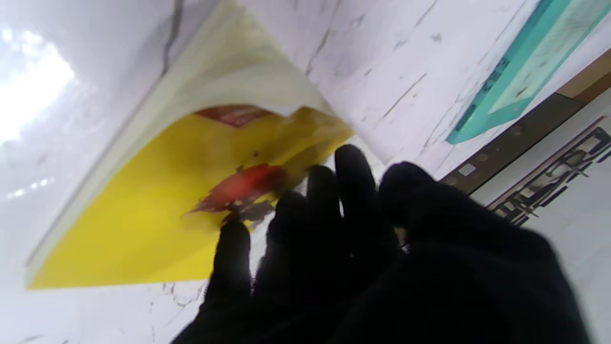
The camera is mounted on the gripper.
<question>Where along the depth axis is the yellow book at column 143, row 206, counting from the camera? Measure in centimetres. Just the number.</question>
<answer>10.7</answer>
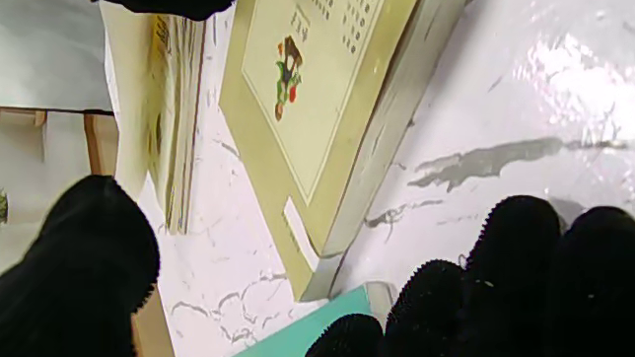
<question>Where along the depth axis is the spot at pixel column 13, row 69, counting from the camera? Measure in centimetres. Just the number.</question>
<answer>199.8</answer>
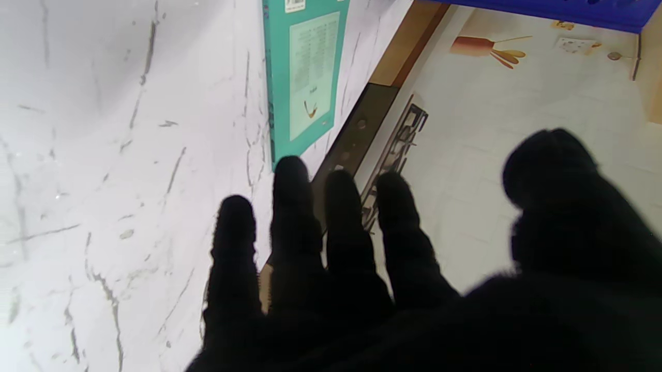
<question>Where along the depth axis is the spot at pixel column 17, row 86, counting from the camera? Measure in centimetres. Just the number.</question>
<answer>12.2</answer>
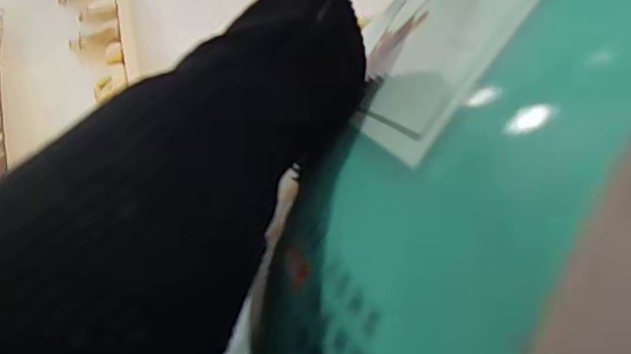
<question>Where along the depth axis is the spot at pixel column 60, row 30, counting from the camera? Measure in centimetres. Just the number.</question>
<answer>97.7</answer>
